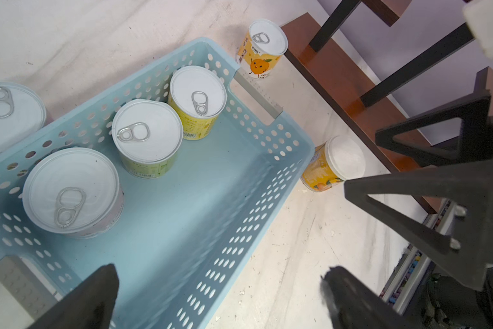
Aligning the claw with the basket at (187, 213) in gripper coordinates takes 1.9 inches to the left and 4.1 inches down.
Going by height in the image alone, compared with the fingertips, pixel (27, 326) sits lower.
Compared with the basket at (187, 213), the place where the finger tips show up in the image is lower.
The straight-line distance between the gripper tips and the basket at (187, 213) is 7.7 inches.
